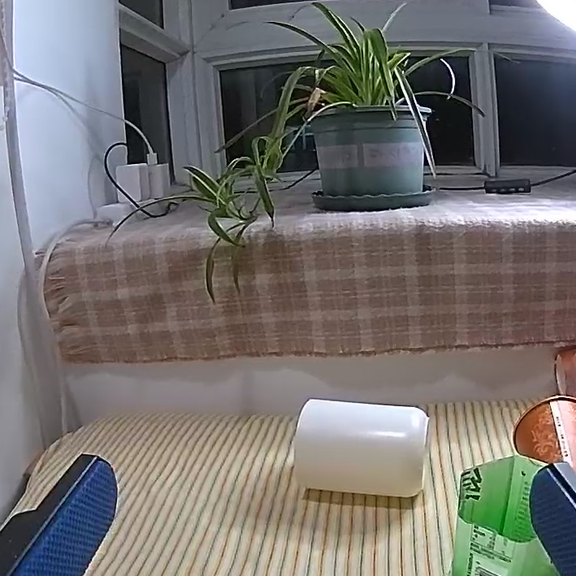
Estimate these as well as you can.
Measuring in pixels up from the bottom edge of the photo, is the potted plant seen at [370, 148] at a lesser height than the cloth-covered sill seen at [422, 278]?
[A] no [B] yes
A
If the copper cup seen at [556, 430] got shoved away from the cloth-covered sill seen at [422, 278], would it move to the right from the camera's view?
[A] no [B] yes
B
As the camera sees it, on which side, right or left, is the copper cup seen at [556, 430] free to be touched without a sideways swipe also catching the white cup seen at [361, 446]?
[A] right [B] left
A
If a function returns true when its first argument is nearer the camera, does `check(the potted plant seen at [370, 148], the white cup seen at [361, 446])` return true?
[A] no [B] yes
A
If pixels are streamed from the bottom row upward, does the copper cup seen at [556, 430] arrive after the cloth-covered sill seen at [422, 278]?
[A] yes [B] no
B
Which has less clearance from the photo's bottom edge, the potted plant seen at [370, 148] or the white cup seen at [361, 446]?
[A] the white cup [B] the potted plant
A
